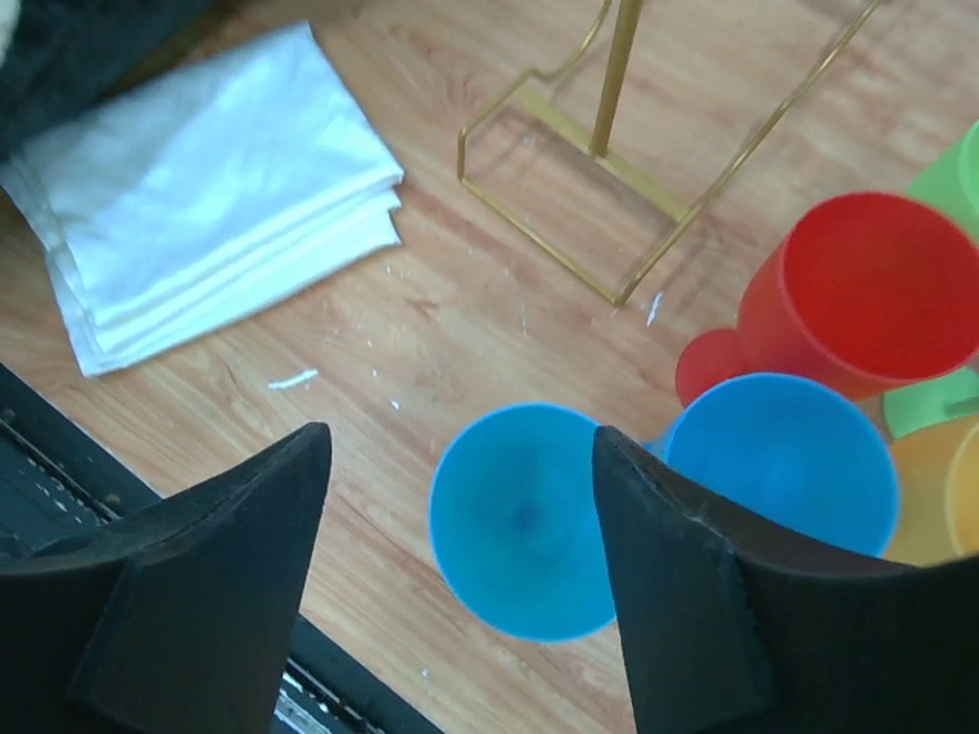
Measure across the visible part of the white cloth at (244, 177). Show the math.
Actual size ≈ 24.1 cm
Opposite edges: (49, 266), (368, 121)
Size in the image = √((368 − 49)² + (266 − 121)²) = 350 px
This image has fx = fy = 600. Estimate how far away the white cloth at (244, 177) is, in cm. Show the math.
Depth = focal length × actual size ÷ size in the image = 600 × 24.1 ÷ 350 = 41.3 cm
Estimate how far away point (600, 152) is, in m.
0.379
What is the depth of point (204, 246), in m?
0.401
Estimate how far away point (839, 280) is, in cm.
28.9
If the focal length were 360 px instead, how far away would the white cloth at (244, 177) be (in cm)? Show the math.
Depth = focal length × actual size ÷ size in the image = 360 × 24.1 ÷ 350 = 24.8 cm
